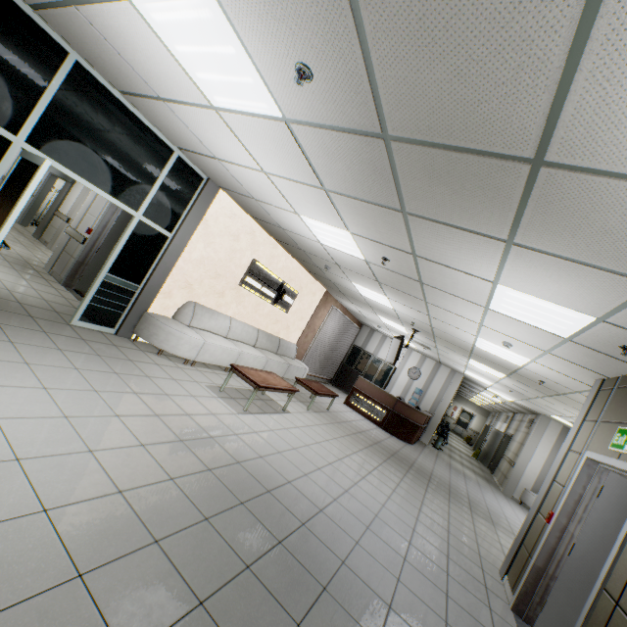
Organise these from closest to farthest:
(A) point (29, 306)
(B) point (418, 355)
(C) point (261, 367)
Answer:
(A) point (29, 306), (C) point (261, 367), (B) point (418, 355)

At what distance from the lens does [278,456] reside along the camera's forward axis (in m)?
4.45

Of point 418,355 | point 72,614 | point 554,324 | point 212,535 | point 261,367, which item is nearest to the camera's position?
point 72,614

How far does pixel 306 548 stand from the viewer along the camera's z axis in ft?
9.53

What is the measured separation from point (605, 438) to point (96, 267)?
941 cm

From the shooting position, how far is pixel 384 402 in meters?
11.0

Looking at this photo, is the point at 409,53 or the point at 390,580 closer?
the point at 409,53

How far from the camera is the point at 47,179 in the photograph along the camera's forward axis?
11.1m

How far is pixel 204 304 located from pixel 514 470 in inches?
497

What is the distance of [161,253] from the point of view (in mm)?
5664

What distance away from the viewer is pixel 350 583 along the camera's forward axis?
9.11 feet

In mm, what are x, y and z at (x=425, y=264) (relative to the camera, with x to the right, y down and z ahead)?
(1489, -657, 4160)

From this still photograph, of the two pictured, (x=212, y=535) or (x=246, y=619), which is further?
(x=212, y=535)

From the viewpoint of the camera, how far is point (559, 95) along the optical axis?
1.46 meters

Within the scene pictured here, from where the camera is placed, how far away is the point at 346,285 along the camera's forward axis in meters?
8.42

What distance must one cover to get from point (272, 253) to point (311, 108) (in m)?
5.66

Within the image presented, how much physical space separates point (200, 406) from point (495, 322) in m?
4.68

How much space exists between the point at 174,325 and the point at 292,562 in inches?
172

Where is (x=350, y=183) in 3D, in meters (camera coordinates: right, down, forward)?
(0.38, -1.34, 3.23)

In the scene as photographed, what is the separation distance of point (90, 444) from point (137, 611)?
1.47 m

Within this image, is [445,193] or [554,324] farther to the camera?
[554,324]

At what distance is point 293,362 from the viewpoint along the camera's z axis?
9.77 meters

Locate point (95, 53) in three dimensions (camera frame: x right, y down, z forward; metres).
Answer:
(-2.43, -2.91, 3.50)
